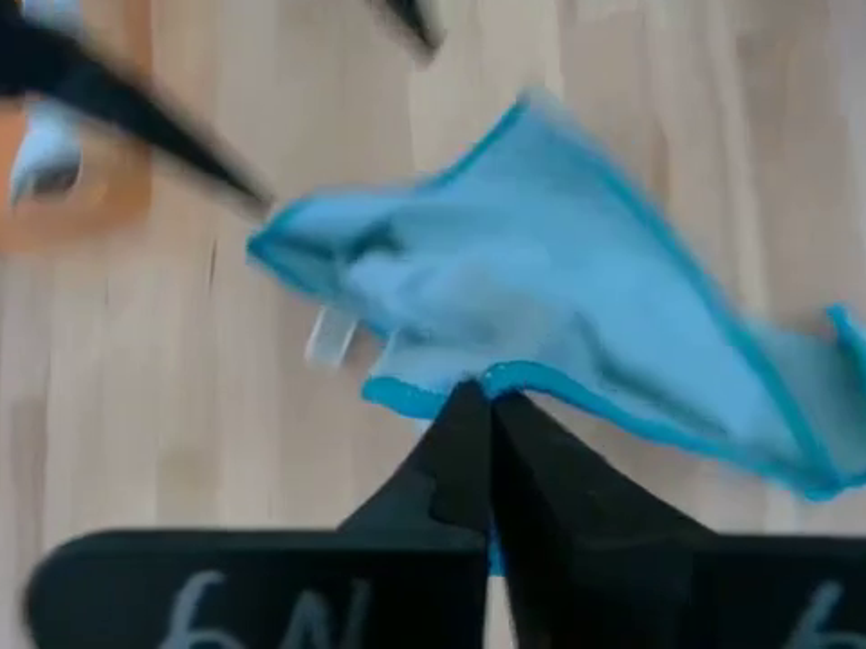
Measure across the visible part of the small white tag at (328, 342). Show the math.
Real size ≈ 3.5 cm
Edge pixels: (321, 365), (340, 312)
Size in pixels = sqrt((340 - 321)^2 + (365 - 312)^2) = 56 px
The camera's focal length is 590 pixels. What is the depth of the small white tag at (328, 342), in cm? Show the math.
Depth = focal length * real size / size in pixels = 590 * 3.5 / 56 = 36.9 cm
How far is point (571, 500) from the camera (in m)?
0.065
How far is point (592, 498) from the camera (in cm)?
6.6
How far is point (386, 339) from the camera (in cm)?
34.7
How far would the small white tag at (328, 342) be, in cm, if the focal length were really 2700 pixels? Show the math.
Depth = focal length * real size / size in pixels = 2700 * 3.5 / 56 = 168.8 cm
